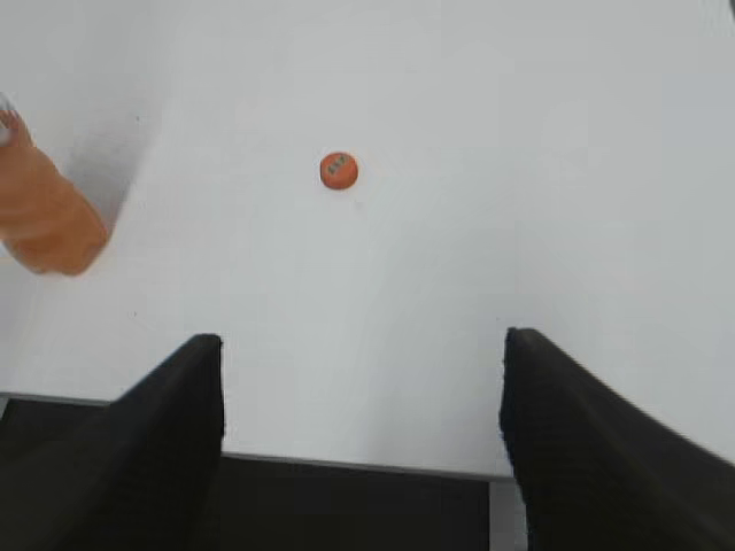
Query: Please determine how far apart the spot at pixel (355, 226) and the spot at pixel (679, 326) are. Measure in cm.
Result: ~21.9 centimetres.
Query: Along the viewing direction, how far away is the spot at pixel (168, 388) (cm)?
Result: ~9.3 centimetres.
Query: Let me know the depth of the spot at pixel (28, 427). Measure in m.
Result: ~0.367 metres.
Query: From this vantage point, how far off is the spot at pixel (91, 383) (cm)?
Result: ~36.1 centimetres.
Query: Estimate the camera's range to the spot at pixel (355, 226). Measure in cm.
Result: ~40.3 centimetres.
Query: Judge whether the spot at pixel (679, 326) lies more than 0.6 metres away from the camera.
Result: No.
